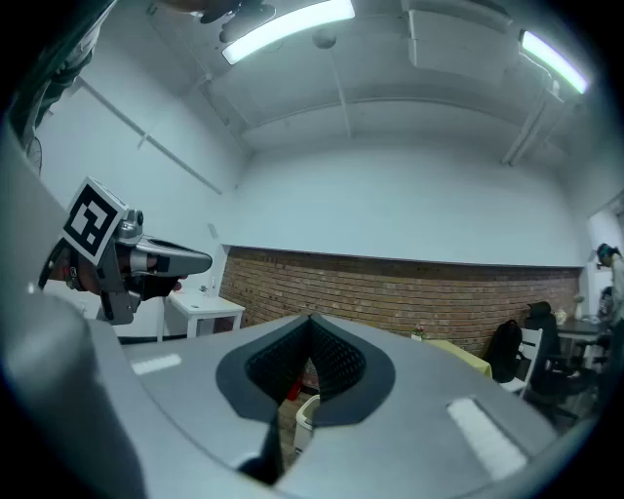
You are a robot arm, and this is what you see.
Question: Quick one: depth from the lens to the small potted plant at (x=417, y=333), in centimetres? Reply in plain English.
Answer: The range from the camera to the small potted plant at (x=417, y=333) is 89.3 cm.

